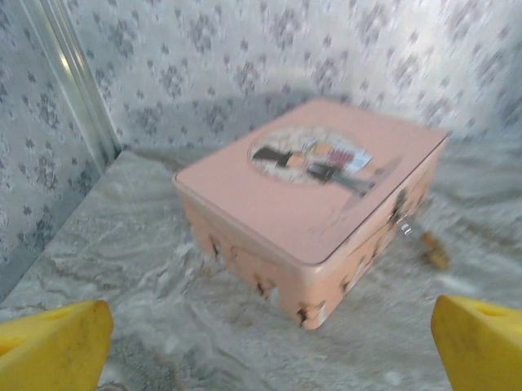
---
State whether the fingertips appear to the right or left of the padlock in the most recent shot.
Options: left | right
left
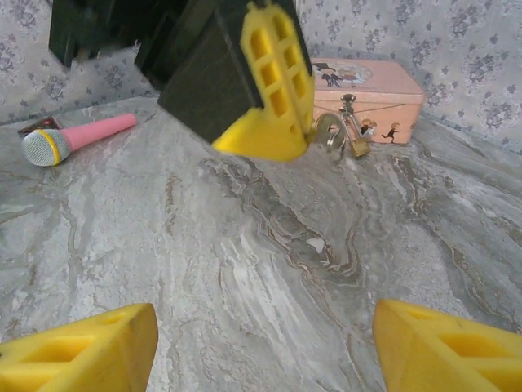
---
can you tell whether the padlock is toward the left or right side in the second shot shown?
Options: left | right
right
